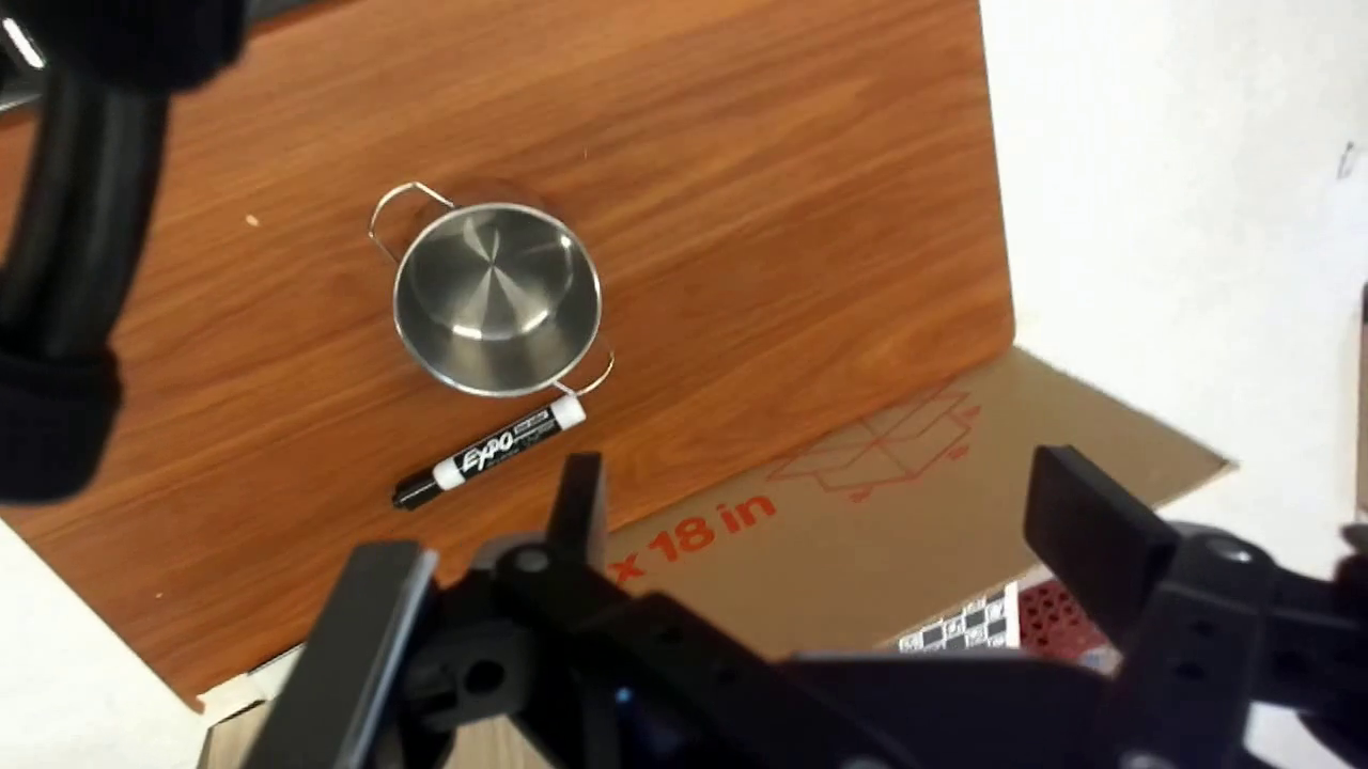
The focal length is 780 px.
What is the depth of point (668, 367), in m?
0.47
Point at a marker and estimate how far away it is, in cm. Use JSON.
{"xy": [503, 449], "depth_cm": 45.0}
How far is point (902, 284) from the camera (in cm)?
48.7
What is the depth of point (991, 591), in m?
0.39
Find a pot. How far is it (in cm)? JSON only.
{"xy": [492, 363], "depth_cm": 40.4}
